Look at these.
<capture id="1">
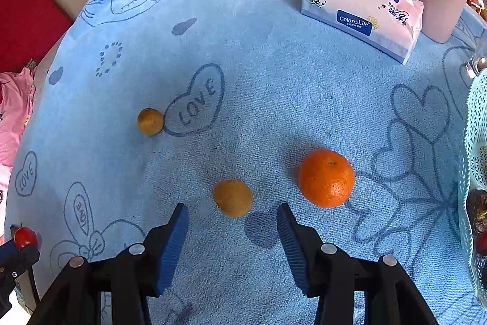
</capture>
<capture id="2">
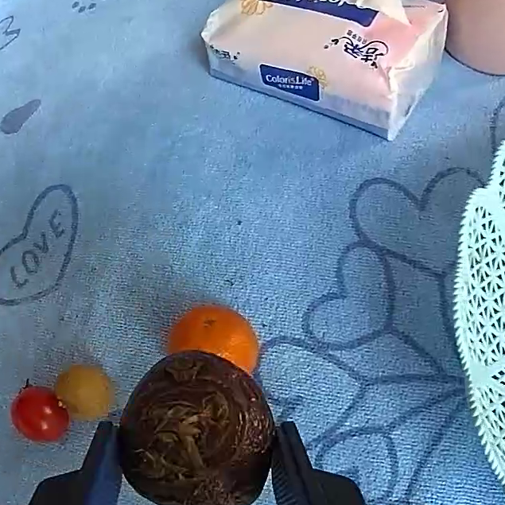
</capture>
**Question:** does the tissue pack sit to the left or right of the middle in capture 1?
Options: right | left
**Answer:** right

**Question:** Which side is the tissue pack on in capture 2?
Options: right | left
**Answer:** right

